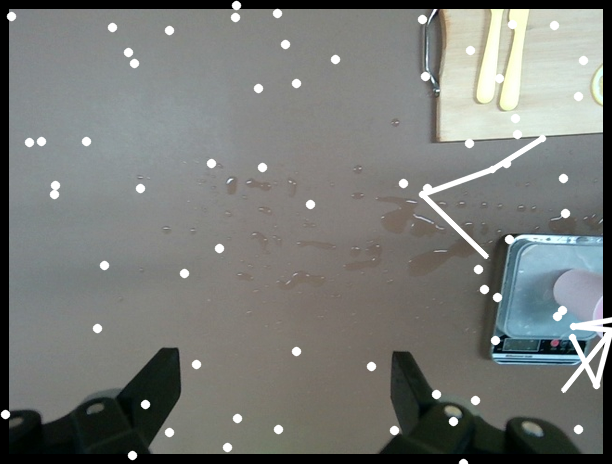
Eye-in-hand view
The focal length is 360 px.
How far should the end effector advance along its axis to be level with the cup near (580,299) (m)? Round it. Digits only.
0.28
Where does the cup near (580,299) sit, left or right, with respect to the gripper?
right
